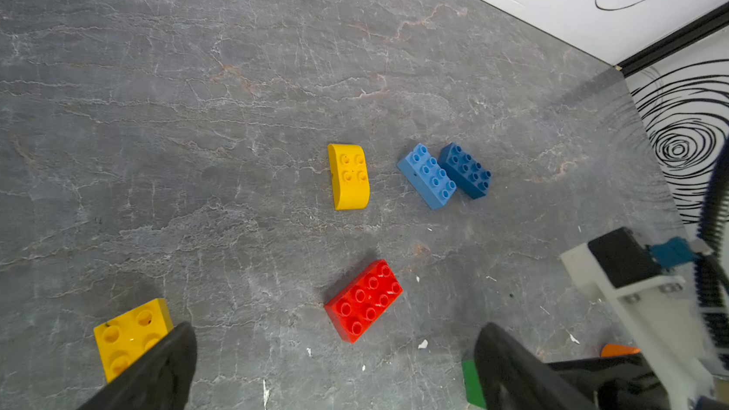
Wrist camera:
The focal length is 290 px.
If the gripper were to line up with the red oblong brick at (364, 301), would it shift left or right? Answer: The answer is right.
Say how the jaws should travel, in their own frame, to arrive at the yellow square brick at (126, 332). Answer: Shift 4.7 in left, 2.4 in down and 1.7 in forward.
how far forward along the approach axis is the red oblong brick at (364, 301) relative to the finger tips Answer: 4.2 in more.
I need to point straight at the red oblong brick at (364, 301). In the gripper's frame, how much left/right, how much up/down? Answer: Aligning the claw with the red oblong brick at (364, 301) in the gripper frame takes 0.9 in right and 4.5 in down.
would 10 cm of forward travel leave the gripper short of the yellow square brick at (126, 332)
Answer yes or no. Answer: no
